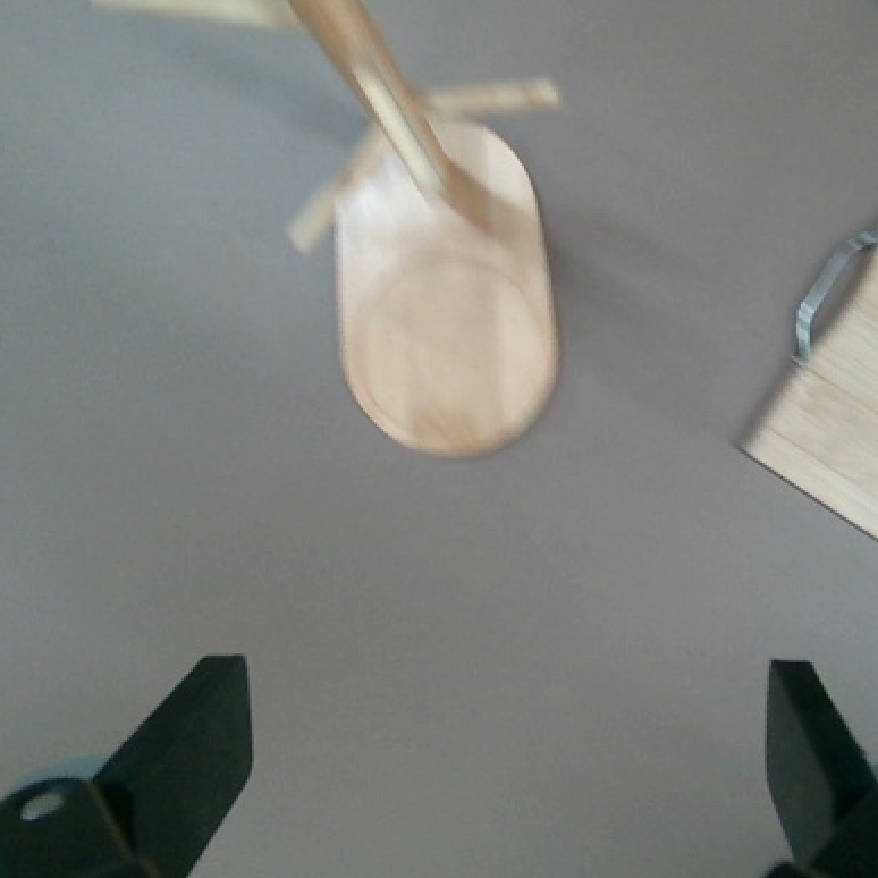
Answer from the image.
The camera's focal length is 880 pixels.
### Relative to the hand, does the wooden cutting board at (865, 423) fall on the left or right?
right

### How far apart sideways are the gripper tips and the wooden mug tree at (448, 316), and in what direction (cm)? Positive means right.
-6.5

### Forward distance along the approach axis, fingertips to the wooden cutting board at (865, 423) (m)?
0.396

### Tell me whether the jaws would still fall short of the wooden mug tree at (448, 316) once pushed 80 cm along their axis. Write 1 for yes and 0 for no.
0

